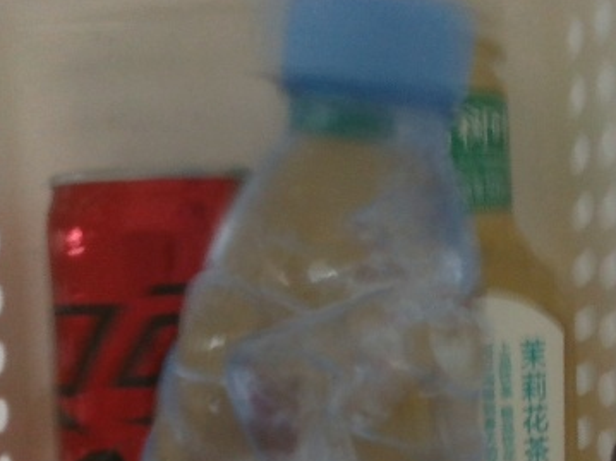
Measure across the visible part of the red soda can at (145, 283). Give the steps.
Real size: about 6.2 cm
Endpoints: (142, 180), (150, 425)
Size in pixels = sqrt((150 - 142)^2 + (425 - 180)^2) = 245 px
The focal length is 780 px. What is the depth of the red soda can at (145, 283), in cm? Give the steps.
Depth = focal length * real size / size in pixels = 780 * 6.2 / 245 = 19.7 cm
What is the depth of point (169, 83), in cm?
23.3
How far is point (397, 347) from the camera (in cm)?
18.7
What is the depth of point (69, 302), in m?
0.20
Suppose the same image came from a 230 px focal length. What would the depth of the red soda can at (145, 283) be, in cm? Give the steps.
Depth = focal length * real size / size in pixels = 230 * 6.2 / 245 = 5.8 cm
